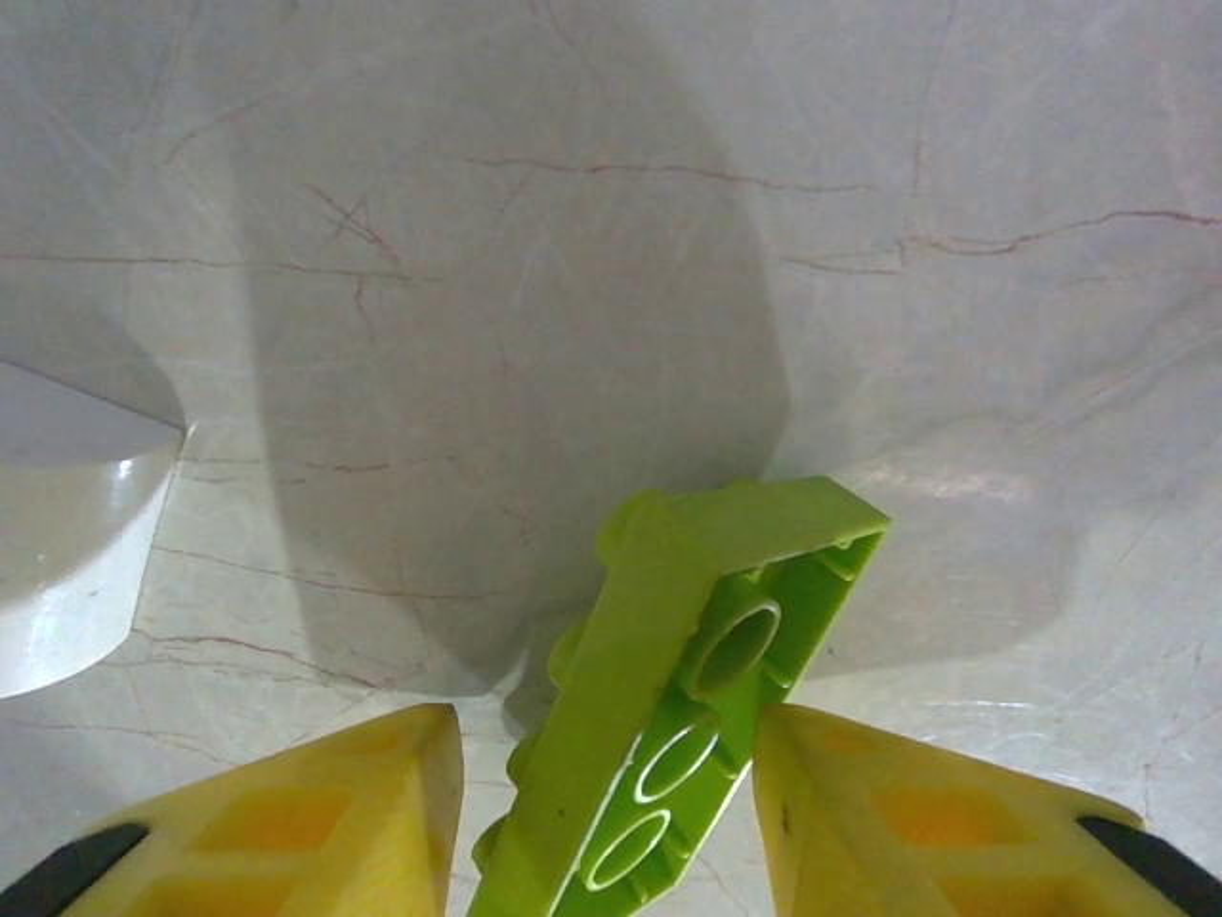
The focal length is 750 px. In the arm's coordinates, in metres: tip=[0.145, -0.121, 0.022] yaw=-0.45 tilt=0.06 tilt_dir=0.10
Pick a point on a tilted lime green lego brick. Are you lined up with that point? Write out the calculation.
Tilted lime green lego brick: pixel (659, 633)
Spot straight below the gripper: (606, 744)
Gap right in the picture ~ 0.004 m
Gap up in the picture ~ 0.028 m
Picture right, in the arm's axes = (cos(yaw), sin(yaw)) = (cos(-0.45), sin(-0.45)) = (0.900, -0.435)
Picture up, in the arm's axes = (-sin(yaw), cos(yaw)) = (0.435, 0.900)
Move = gap right * picture right + gap up * picture up = 0.004 * (0.900, -0.435) + 0.028 * (0.435, 0.900) = (0.016, 0.023) m
New position = tip + move = (0.145, -0.121) + (0.016, 0.023) = (0.161, -0.098) m
Distance to move = sqrt(0.016**2 + 0.023**2) = 0.028 m
Lined up (within 0.02 m)? 0.028 >= 0.02, so no
